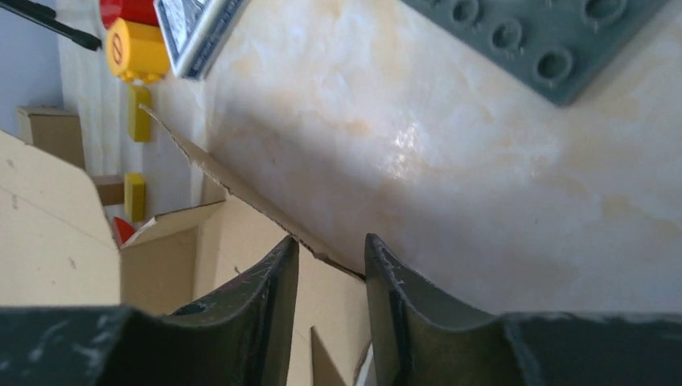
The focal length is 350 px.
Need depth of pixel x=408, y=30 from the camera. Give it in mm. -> 132
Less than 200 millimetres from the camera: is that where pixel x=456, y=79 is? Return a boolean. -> True
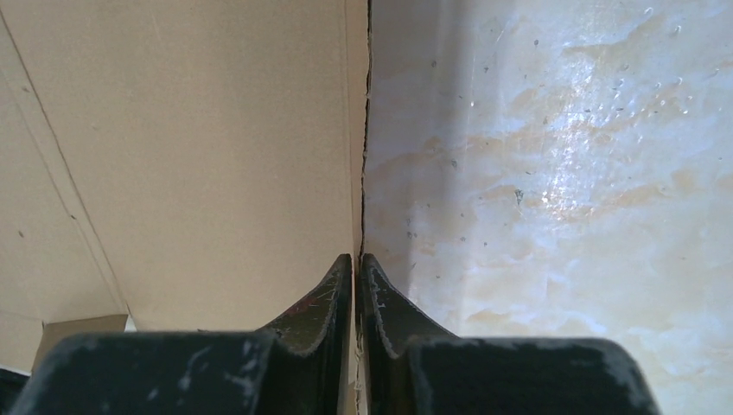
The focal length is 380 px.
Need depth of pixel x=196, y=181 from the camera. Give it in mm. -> 196
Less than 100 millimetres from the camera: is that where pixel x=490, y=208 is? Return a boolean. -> False
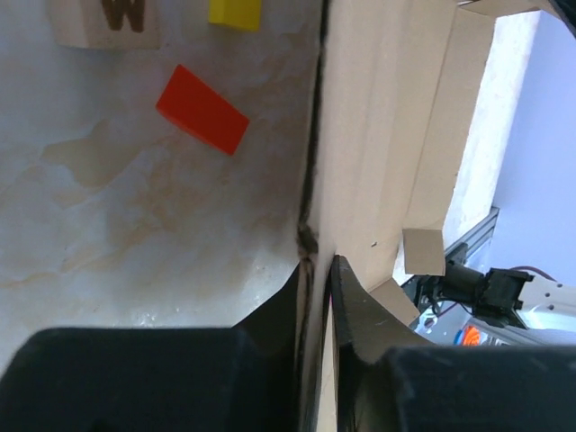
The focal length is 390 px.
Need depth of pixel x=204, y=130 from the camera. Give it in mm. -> 212
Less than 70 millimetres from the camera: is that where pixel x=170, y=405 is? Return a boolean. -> True
